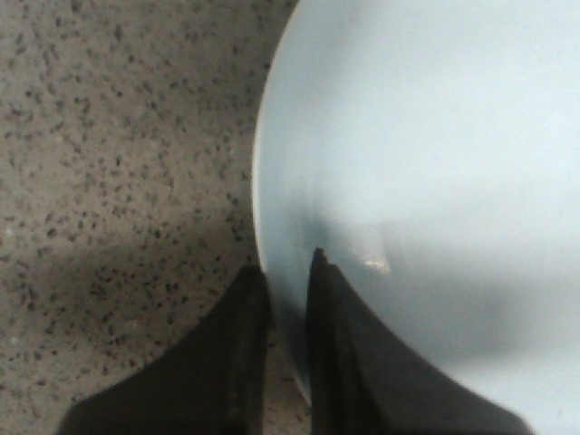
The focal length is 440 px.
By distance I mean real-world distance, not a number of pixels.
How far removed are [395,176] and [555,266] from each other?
5.4cm

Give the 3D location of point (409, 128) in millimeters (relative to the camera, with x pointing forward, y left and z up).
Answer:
(128, -34, 20)

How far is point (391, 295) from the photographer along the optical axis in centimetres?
13.0

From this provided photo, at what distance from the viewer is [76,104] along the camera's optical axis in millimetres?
124

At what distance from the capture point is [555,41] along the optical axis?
0.127m

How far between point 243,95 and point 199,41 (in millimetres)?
19

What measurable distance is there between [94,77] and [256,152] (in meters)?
0.049

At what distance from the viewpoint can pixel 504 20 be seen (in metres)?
0.127

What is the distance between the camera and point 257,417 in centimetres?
9.8

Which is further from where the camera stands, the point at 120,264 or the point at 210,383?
the point at 120,264

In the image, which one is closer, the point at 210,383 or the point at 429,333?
the point at 210,383

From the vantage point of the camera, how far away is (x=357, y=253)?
5.09 inches

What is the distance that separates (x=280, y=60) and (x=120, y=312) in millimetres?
84

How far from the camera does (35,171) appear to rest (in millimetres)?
124

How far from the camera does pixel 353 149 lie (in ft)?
0.419

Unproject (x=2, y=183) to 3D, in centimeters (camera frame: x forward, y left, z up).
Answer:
(12.4, 8.0, 0.4)

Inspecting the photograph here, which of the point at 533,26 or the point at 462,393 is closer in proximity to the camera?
the point at 462,393
